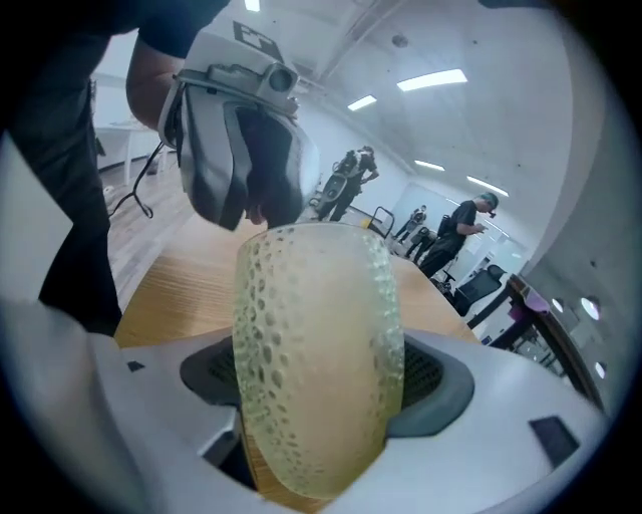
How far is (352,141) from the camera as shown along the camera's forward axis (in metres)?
4.57

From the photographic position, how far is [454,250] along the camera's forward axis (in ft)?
4.12

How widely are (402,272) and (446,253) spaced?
50.38 inches

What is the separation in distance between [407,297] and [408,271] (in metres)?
0.21

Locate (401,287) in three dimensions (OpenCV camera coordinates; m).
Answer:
(0.226, 0.096, 0.392)

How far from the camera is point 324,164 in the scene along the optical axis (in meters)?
4.96

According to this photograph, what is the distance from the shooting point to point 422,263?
1489mm

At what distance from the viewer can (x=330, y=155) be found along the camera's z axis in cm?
481.0

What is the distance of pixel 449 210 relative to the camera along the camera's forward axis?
13.263 feet

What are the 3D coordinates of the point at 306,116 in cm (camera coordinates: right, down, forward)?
(-51.6, -456.2, 398.7)

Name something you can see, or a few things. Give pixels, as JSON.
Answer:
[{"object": "dimpled cup", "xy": [315, 362]}]

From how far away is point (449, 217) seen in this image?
131.6 centimetres

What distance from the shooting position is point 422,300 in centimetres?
38.7
